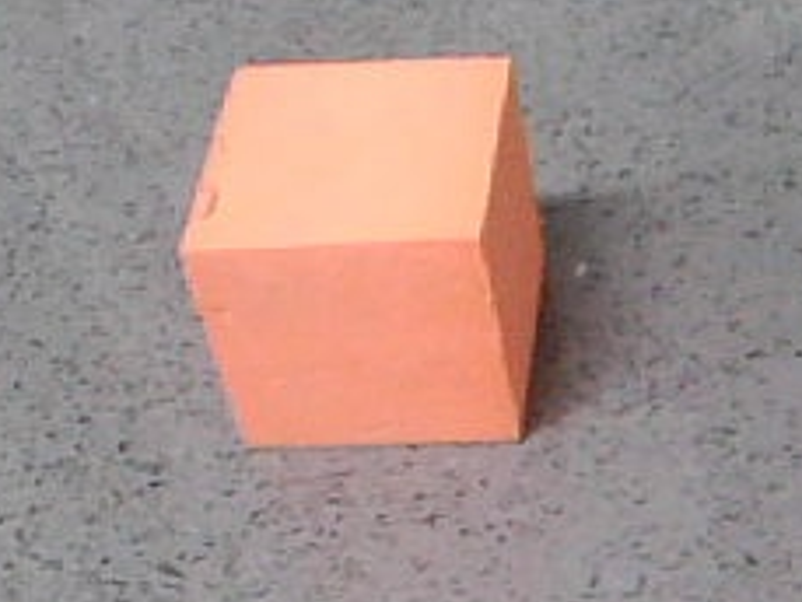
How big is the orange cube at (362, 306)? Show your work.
Real size: about 8.1 cm
Opposite edges: (354, 64), (367, 442)
Apparent size = sqrt((367 - 354)^2 + (442 - 64)^2) = 378 px
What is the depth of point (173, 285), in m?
0.420
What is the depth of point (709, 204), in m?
0.421
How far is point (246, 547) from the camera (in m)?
0.361
